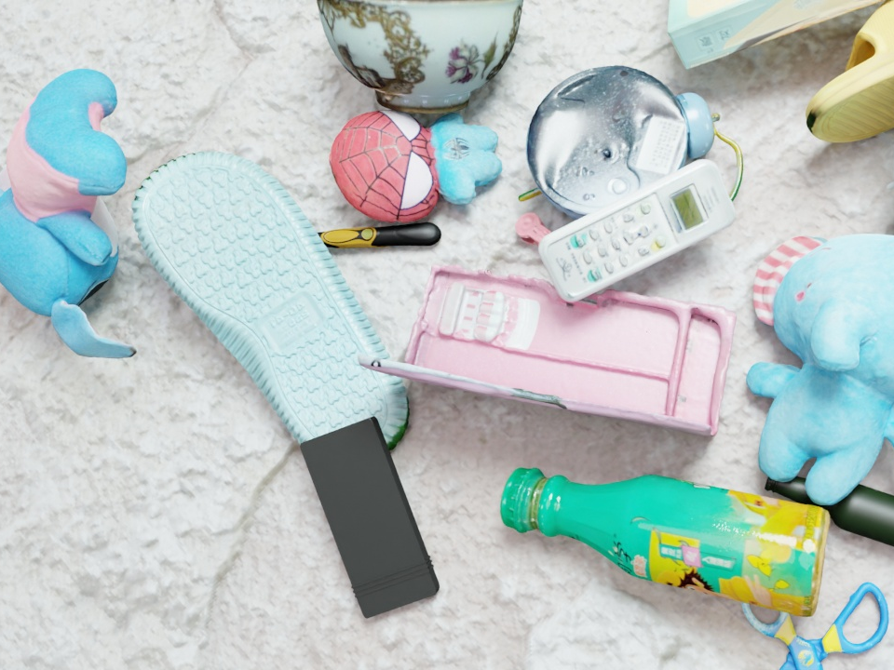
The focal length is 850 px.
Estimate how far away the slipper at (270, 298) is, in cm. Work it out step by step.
Edge pixels: (166, 163), (395, 445)
True size parallel to the image plane ≈ 27.7 cm
Apparent size = √((395 - 166)² + (445 - 163)²) = 363 px
Distance from the camera = focal length · true size / apparent size = 850 · 27.7 / 363 = 64.9 cm
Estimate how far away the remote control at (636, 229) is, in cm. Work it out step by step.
Edge pixels: (549, 275), (725, 186)
True size parallel to the image plane ≈ 13.5 cm
Apparent size = √((725 - 549)² + (275 - 186)²) = 197 px
Distance from the camera = focal length · true size / apparent size = 850 · 13.5 / 197 = 58.2 cm
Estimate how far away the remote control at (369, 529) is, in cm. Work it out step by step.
Edge pixels: (337, 429), (404, 606)
True size parallel to the image plane ≈ 13.4 cm
Apparent size = √((404 - 337)² + (606 - 429)²) = 189 px
Distance from the camera = focal length · true size / apparent size = 850 · 13.4 / 189 = 60.3 cm
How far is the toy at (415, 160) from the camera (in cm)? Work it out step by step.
Edge pixels: (329, 164), (501, 164)
True size parallel to the image plane ≈ 13.3 cm
Apparent size = 501 - 329 = 172 px
Distance from the camera = focal length · true size / apparent size = 850 · 13.3 / 172 = 65.7 cm
